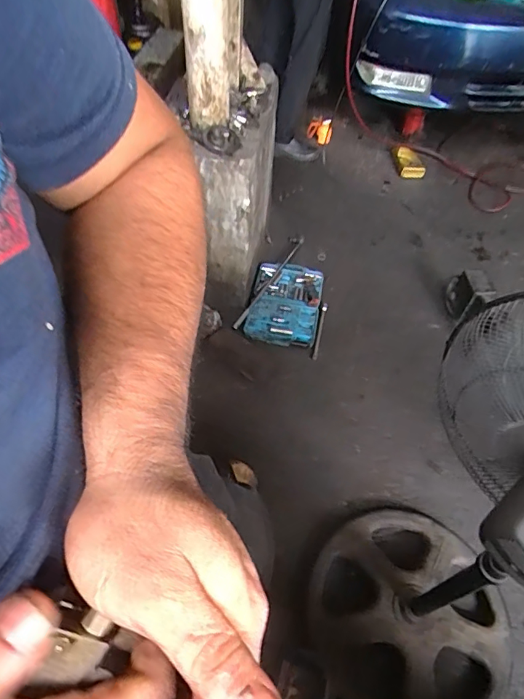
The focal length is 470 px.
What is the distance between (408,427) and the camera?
146.1cm

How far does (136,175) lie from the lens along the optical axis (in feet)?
0.914

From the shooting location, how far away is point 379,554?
3.983 feet

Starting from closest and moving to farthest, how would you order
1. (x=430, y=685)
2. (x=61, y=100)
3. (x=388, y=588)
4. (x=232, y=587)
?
(x=232, y=587) < (x=61, y=100) < (x=430, y=685) < (x=388, y=588)

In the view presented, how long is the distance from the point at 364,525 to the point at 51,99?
1.257 metres

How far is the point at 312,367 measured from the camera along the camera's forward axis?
1.596m

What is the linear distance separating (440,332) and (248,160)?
92.8 centimetres

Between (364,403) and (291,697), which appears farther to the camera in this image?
(364,403)

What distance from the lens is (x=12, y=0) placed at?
186mm

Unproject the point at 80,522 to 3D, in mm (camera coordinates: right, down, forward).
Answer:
(-69, 66, 179)

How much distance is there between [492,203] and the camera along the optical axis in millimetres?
2128

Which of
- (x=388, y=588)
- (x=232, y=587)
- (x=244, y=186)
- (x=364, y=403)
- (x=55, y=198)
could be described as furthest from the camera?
(x=364, y=403)

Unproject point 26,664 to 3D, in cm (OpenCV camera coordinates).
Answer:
(-7.6, 10.1, 15.0)

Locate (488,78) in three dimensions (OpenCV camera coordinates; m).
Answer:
(0.897, -1.075, 1.859)

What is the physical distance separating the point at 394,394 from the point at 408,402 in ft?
0.165

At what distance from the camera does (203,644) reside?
0.159 m

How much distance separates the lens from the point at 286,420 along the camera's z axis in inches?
58.25

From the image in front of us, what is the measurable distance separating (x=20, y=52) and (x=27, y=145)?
39 mm

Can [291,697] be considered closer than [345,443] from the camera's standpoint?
Yes

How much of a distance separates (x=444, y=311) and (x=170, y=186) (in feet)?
5.533

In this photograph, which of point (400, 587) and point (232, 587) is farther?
point (400, 587)

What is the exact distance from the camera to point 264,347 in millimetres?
1631

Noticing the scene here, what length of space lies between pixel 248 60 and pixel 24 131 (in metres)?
1.694
